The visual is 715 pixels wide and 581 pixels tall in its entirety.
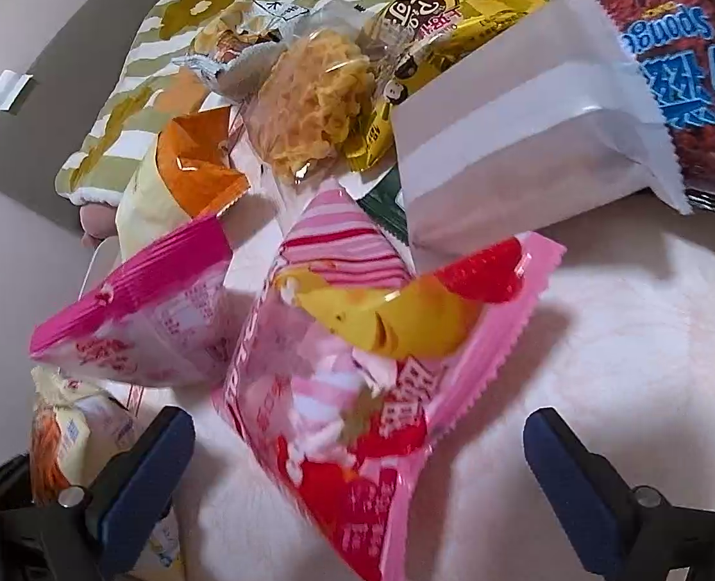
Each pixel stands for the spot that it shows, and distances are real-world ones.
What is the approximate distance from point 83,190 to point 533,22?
89.9 cm

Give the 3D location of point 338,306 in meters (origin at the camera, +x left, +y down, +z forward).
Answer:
(0.005, 0.004, 0.104)

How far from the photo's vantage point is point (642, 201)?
0.113 meters

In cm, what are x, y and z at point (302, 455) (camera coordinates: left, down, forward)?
(1.6, 4.7, 10.4)

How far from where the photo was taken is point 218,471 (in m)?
0.162

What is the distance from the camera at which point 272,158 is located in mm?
193

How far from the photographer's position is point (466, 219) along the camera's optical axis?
12.0 centimetres

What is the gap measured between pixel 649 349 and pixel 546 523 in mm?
61

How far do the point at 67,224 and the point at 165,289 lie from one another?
1.191 metres

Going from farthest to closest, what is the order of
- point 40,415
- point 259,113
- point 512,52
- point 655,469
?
point 259,113 > point 40,415 > point 512,52 > point 655,469

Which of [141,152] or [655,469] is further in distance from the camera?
[141,152]

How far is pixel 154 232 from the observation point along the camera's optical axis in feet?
0.676

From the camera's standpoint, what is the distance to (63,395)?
0.469ft

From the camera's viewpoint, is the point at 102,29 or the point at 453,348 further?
the point at 102,29

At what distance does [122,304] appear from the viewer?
5.00 inches

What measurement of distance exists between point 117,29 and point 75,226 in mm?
675

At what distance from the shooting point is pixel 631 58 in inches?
3.11

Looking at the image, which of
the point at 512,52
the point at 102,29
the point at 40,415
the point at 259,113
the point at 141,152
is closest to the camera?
the point at 512,52

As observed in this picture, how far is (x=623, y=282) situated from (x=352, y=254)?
9.2 cm

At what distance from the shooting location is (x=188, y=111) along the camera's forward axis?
0.693m

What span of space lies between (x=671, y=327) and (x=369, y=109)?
0.506ft

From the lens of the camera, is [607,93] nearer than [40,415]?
Yes

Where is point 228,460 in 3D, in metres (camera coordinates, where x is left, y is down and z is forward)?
(0.059, 0.077, 0.161)
